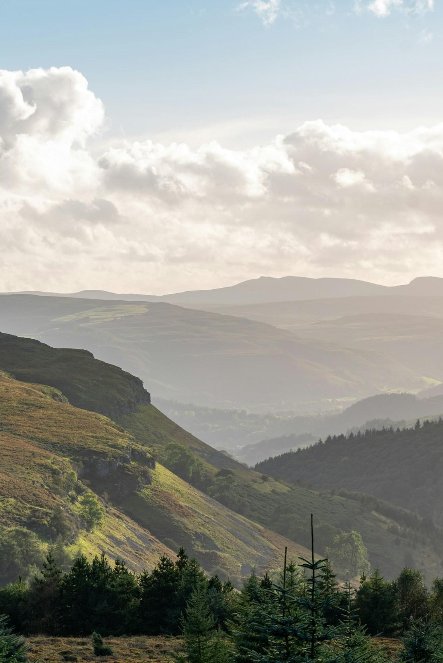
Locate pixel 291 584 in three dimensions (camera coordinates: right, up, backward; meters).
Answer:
(1.77, -6.68, -19.77)

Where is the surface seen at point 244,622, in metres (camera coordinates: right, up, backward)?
(0.65, -8.80, -22.52)

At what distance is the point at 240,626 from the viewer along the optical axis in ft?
131

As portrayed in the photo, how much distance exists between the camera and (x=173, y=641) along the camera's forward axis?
238ft

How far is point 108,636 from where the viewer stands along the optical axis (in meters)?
75.9

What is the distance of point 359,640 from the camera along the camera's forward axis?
1050 inches

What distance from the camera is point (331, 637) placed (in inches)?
712

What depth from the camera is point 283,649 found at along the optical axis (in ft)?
58.5

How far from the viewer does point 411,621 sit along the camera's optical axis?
46.1m

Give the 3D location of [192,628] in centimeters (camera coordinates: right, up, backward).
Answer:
(-191, -1916, -4765)

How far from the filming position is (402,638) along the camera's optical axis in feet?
159

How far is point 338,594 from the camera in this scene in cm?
1834
